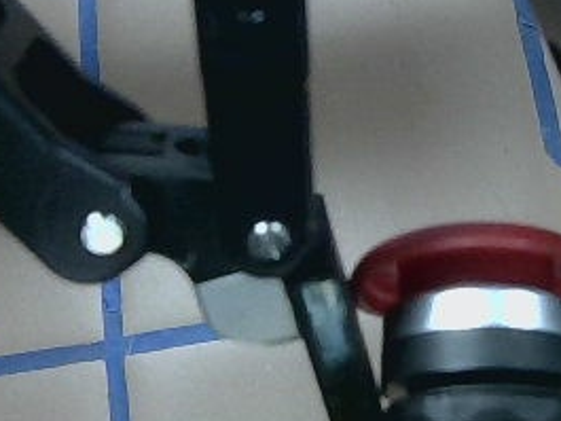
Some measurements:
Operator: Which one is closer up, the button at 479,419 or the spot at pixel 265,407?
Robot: The button at 479,419, by the look of it.
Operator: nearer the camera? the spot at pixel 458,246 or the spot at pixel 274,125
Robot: The spot at pixel 274,125.
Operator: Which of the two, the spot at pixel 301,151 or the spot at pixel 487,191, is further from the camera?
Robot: The spot at pixel 487,191, it's more distant.
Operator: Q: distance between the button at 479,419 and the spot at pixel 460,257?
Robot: About 2.5 cm, straight-line.
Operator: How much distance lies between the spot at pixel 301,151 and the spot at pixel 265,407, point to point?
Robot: Roughly 38.3 cm.
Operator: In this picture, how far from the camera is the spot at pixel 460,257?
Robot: Depth: 14.7 cm.
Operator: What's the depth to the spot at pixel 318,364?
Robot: Roughly 14.5 cm.
